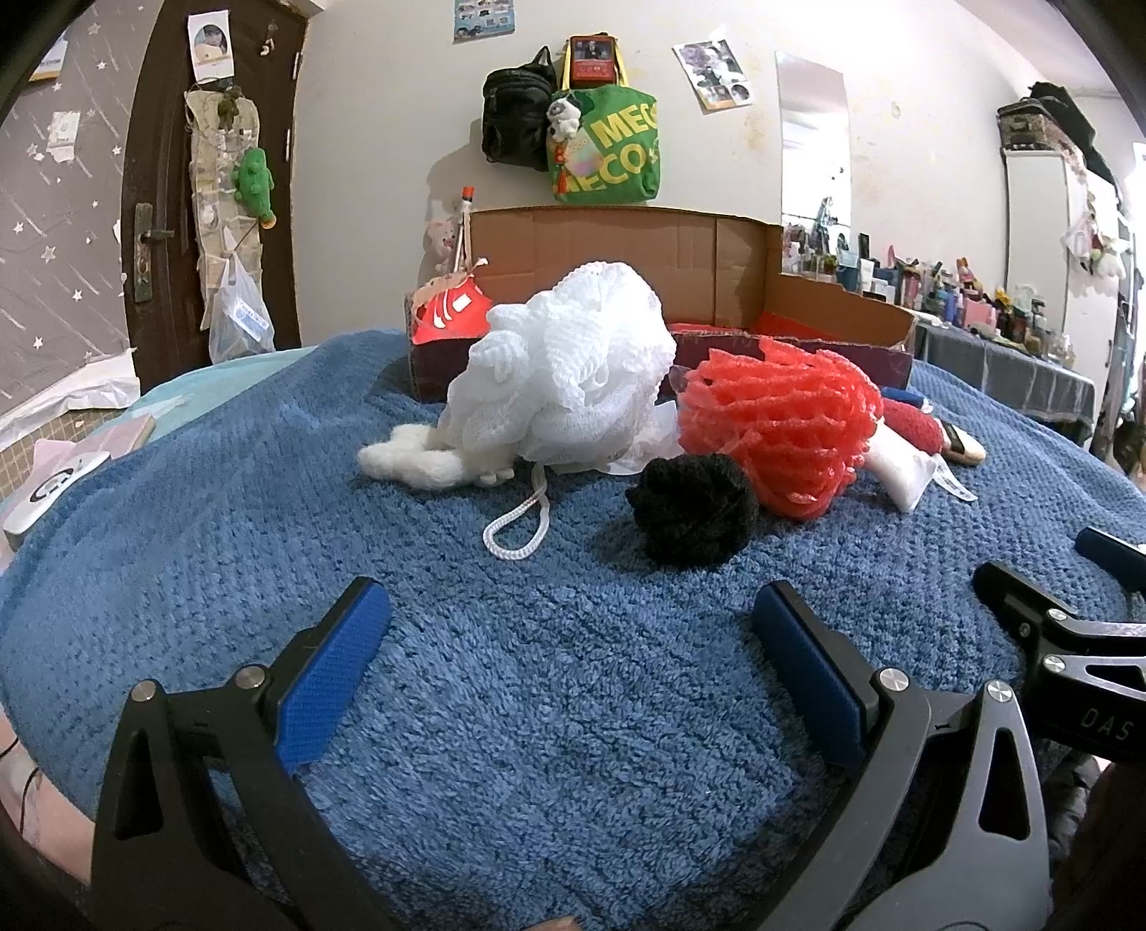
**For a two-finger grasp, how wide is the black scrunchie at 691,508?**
0.034 meters

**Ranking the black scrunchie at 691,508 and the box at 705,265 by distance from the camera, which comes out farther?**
the box

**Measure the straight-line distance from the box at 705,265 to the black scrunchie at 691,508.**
0.430 meters

